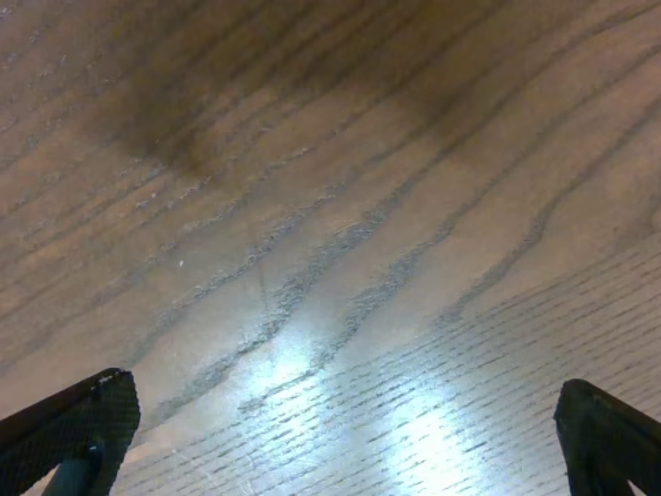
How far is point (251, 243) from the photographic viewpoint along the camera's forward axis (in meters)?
0.15

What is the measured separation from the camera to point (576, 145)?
139 millimetres

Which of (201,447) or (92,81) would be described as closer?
(92,81)

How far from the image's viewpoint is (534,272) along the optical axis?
0.493ft

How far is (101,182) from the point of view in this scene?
145 mm

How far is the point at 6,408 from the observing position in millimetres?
168

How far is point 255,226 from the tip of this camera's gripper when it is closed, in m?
0.07

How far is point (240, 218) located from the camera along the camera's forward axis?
14.7cm

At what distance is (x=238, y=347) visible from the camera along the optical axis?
0.16 meters

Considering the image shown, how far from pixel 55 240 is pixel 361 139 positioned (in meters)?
0.11

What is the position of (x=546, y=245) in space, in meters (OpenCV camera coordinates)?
(0.072, -0.001, 0.148)

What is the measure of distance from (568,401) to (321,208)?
0.09 m

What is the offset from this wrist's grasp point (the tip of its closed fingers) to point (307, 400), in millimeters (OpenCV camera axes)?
(-11, 22, 70)

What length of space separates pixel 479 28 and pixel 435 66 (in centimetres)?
1.7

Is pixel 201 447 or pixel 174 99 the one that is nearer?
pixel 174 99

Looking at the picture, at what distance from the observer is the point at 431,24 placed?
13.0cm

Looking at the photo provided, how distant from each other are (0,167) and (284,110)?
0.09 metres

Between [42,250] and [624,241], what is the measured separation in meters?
0.20

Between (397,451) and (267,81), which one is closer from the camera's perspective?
(267,81)

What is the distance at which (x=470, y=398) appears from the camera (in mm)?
164

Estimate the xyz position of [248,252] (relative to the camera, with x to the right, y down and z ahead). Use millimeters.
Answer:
(-27, 2, 150)

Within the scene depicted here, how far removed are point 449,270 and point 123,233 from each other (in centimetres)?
11.0

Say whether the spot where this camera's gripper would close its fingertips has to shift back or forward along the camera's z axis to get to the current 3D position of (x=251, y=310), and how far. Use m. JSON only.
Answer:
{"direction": "forward", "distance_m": 0.061}

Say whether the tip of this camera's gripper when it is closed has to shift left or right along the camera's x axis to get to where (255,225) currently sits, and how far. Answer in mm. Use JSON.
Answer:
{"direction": "left", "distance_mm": 27}

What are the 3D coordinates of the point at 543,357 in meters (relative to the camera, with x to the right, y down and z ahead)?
(0.077, 0.040, 0.158)
